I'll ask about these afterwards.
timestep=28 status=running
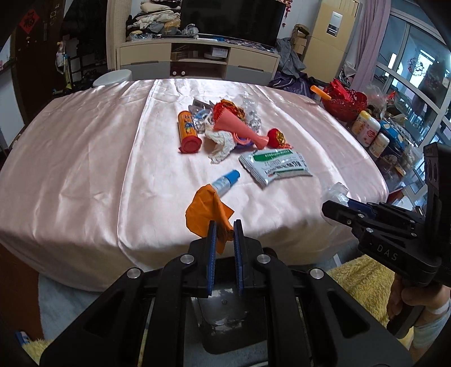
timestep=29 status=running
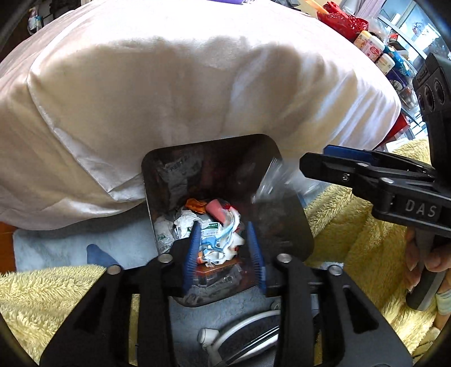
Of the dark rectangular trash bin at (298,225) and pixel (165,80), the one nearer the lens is pixel (165,80).
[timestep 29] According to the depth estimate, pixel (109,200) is 22cm from the camera.
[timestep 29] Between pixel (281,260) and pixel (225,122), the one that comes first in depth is pixel (281,260).
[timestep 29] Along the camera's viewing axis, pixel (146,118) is 13cm out.
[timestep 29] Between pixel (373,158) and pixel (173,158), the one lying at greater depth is pixel (173,158).
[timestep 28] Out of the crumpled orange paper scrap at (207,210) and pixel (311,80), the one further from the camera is pixel (311,80).
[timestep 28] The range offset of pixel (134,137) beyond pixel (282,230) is 5cm.
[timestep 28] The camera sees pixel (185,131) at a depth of 26cm.
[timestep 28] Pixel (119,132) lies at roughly 27cm from the camera.
